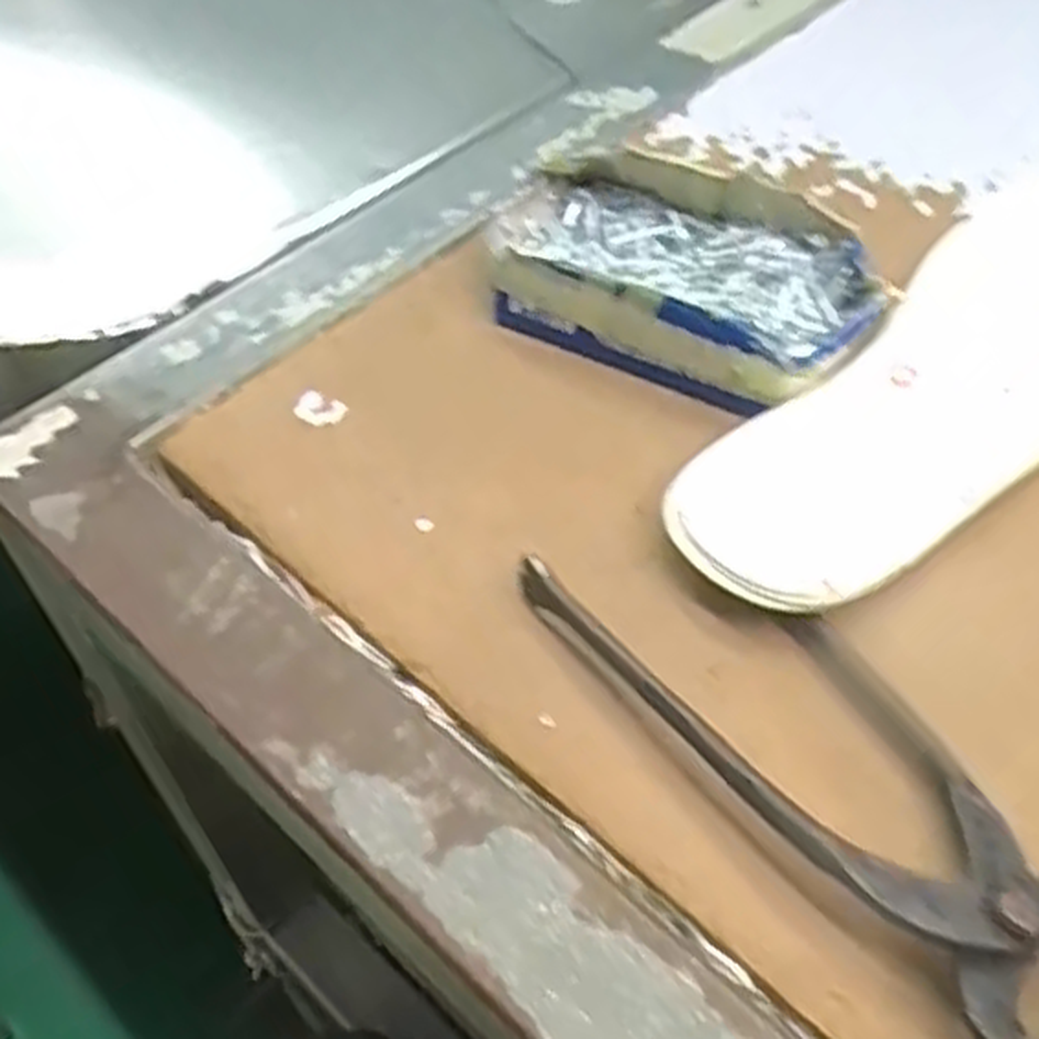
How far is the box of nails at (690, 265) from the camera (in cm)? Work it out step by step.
Edge pixels: (511, 205), (868, 339)
True span: about 13.1 cm
Span in the image = sqrt((868 - 511)^2 + (339 - 205)^2) = 381 px
Focal length: about 1080 px
Distance from the camera = focal length * true span / span in the image = 1080 * 13.1 / 381 = 37.1 cm
